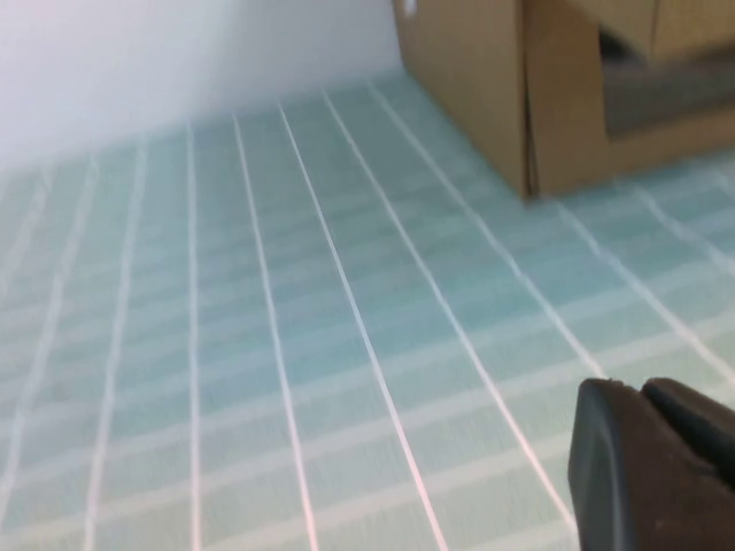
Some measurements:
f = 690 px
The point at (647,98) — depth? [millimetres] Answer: 421 mm.
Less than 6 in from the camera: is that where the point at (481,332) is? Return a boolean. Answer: False
